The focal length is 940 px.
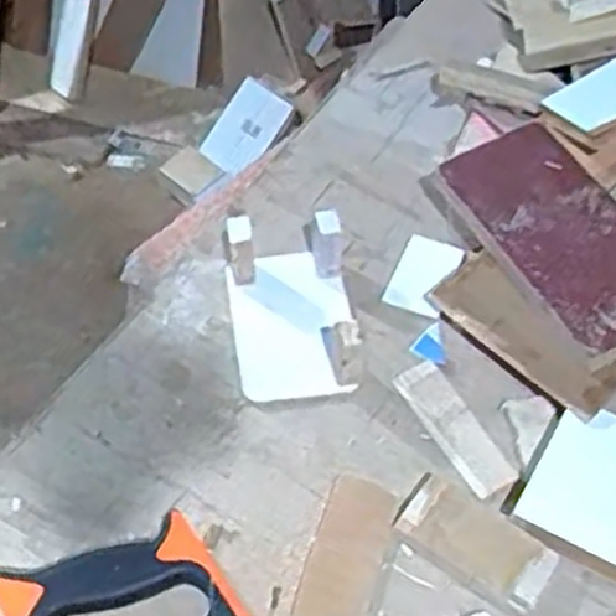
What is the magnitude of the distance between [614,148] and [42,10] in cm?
138.1

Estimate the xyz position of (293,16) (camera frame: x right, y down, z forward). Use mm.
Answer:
(-27, -529, 1756)

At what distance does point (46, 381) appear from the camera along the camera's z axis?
149.1 cm

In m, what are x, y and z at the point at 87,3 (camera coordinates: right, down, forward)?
(-0.395, -0.544, 1.735)

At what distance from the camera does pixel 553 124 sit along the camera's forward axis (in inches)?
28.29

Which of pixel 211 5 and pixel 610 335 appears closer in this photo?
pixel 610 335

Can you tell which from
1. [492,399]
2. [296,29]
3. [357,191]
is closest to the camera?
[492,399]

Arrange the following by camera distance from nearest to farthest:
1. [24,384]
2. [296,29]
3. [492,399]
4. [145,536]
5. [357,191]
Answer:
[145,536], [492,399], [357,191], [24,384], [296,29]

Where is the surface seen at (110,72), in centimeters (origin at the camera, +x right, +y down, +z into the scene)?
(-37.8, -45.0, 185.0)

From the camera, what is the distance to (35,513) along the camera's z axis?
56.9cm

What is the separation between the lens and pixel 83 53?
1.775 m

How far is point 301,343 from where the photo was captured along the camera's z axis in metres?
0.662

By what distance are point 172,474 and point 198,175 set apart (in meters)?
1.136

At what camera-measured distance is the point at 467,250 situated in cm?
68.1

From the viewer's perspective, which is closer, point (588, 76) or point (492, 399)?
point (492, 399)

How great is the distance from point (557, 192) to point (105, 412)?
13.53 inches

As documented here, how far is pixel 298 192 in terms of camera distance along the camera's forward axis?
732 mm

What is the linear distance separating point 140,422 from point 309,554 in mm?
142

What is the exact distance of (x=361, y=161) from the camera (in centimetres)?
75.6

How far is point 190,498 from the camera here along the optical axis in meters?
0.579

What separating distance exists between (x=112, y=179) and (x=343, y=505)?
4.217 feet

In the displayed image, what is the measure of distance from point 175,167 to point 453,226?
1.051 metres
